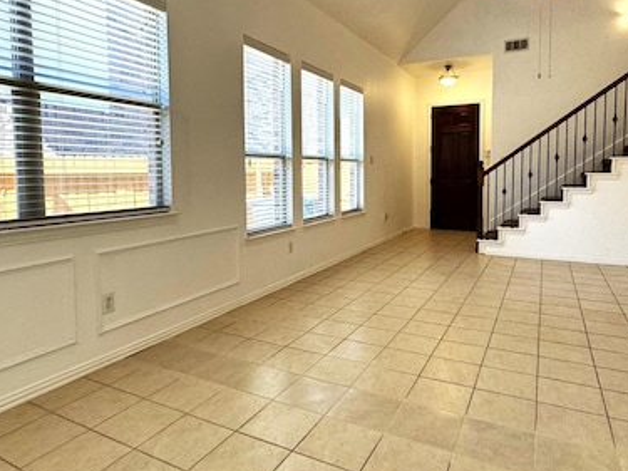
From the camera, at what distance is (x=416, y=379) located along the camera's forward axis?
98.4 inches

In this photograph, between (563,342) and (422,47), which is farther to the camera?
(422,47)

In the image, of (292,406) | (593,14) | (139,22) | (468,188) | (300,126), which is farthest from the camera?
(468,188)

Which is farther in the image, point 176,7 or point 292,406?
point 176,7

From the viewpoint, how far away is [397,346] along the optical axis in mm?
2953

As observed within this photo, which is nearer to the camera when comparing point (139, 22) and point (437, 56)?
point (139, 22)

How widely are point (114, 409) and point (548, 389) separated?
229 cm

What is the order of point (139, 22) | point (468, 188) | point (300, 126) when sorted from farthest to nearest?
point (468, 188) > point (300, 126) > point (139, 22)

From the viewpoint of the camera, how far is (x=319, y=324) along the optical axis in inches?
133

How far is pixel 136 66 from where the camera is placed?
8.94 ft

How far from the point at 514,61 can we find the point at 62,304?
6650mm

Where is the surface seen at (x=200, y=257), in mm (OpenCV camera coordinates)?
(-889, 152, 3341)

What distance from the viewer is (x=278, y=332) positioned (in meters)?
3.22

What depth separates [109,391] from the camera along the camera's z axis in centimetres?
243

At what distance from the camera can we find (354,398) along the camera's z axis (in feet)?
7.61

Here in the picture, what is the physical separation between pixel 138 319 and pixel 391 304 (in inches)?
82.2

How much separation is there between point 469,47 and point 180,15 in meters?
5.08

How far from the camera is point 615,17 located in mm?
5656

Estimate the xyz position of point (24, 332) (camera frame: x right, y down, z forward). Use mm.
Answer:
(-1514, 494, 2277)

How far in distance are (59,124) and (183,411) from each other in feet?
5.58

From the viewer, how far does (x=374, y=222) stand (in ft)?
21.4

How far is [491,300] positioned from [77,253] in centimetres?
332

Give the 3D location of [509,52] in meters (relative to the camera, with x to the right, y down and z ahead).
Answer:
(3.01, -2.82, 6.26)
